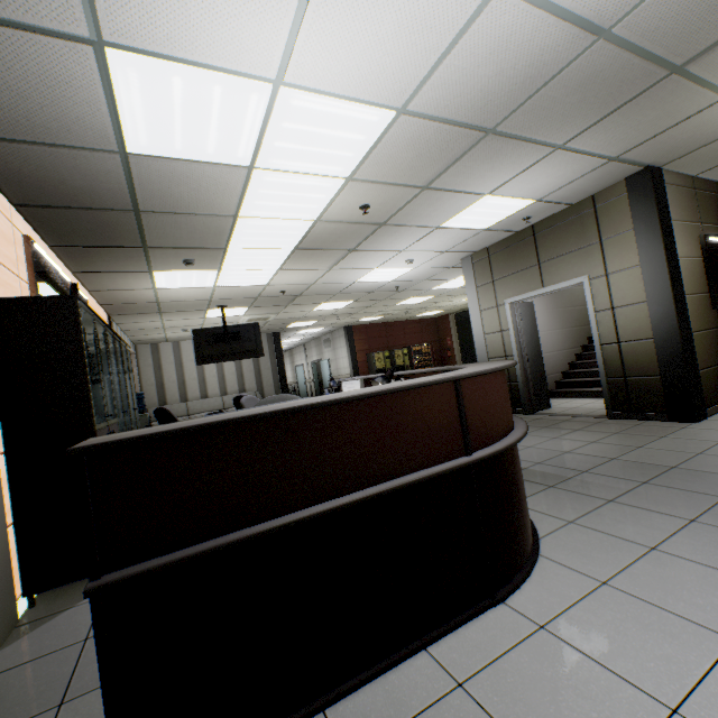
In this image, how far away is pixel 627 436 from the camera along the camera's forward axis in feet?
14.2

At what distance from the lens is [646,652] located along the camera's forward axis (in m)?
1.45

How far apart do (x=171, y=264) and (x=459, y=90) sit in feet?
14.7

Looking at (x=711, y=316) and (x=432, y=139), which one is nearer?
(x=432, y=139)

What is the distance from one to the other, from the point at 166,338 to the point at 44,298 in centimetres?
999

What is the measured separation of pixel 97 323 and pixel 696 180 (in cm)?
789

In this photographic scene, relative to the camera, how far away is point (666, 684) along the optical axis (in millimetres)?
1307

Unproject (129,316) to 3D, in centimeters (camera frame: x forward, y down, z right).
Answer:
(817, -96, -522)

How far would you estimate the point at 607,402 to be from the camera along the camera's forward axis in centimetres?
533

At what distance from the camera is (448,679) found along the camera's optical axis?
1467 mm

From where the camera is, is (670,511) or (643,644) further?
(670,511)

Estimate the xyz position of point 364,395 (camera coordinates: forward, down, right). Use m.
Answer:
(1.55, 0.16, 0.02)

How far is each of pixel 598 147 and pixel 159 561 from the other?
17.0 ft

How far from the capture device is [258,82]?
2.39 m

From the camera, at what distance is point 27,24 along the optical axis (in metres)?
1.83

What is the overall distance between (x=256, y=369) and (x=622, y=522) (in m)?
12.9

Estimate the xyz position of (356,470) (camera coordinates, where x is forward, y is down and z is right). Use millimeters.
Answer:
(1582, 492, -12)

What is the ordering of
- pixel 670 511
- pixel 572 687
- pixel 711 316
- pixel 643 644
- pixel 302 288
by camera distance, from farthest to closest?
pixel 302 288
pixel 711 316
pixel 670 511
pixel 643 644
pixel 572 687

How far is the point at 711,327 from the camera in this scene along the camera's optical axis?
195 inches

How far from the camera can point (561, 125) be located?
133 inches

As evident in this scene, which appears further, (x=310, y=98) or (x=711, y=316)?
(x=711, y=316)

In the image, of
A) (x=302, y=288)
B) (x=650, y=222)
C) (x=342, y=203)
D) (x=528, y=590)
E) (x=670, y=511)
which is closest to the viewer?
(x=528, y=590)

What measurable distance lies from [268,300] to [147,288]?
276 centimetres
